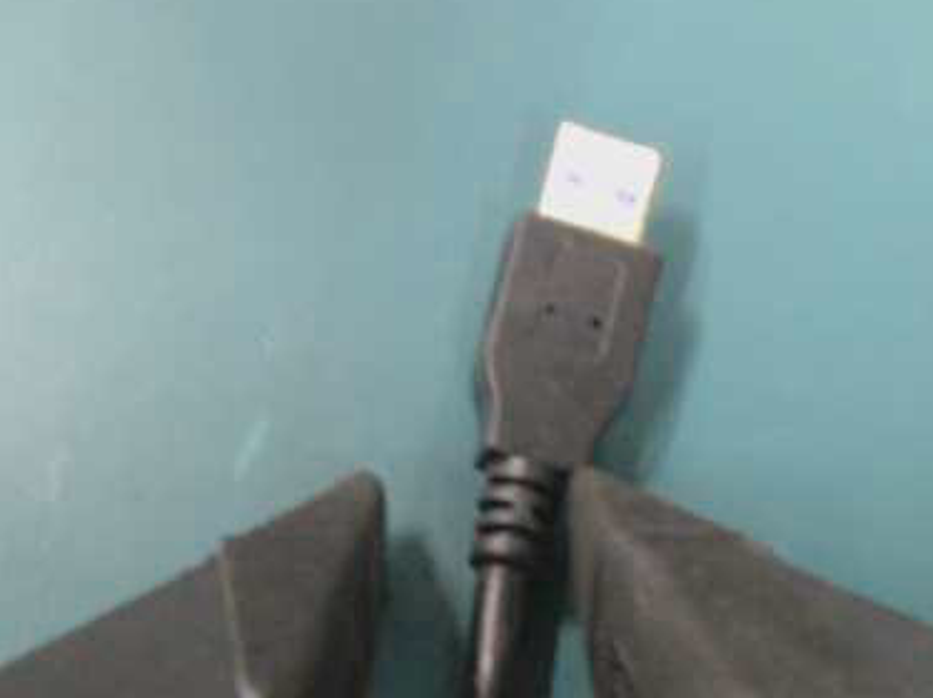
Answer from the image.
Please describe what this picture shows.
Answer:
The picture shows a black USB cable lying on a blue-green surface, with its connector pointing upward and two dark gripper fingers on either side of the cable.
How wide is the plug located at x=572, y=325, for grasping purposes (cm)? Digits only.
Answer:
1.2
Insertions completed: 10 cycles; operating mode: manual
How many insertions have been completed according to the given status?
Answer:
10 cycles
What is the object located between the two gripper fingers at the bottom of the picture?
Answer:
It is a black cable with a USB connector at its end.
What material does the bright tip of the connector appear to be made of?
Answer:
Shiny metal
